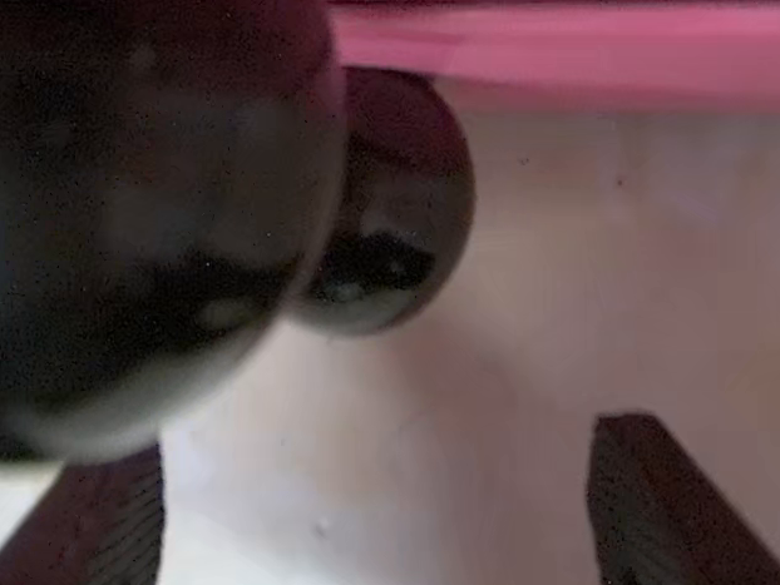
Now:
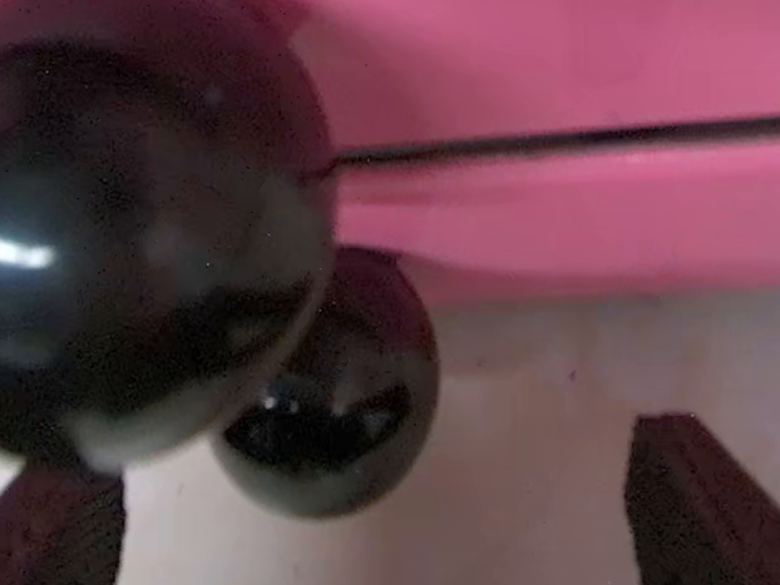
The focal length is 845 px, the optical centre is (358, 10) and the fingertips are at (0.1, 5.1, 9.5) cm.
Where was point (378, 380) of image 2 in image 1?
[407, 212]
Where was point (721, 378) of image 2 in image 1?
out of view
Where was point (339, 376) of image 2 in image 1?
[368, 204]
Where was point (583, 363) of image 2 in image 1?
[633, 170]
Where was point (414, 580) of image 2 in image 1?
[455, 365]
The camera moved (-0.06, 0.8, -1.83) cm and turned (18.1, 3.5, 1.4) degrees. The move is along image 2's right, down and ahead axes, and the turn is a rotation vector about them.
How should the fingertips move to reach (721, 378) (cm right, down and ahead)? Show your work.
In image 1: out of view, so can't triangulate
Estimated depth ~ 13.0 cm
Right of the camera ~ 5.6 cm
Down from the camera ~ 5.3 cm
From the fingertips = (right, down, depth) - fingertips = (5.6, 5.3, 13.0) - (0.1, 5.1, 9.5) = (5.5, 0.2, 3.5) cm
Between the fingers? no
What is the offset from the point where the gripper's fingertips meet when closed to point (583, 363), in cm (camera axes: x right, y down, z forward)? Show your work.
In image 1: (633, 170)
Lens distortion: small, but non-square pixels can throw off triangulation
Estimated depth ~ 13.5 cm
Right of the camera ~ 3.6 cm
Down from the camera ~ 5.3 cm
From the fingertips = (right, down, depth) - fingertips = (3.6, 5.3, 13.5) - (0.1, 5.1, 9.5) = (3.5, 0.2, 4.0) cm
Between the fingers? no
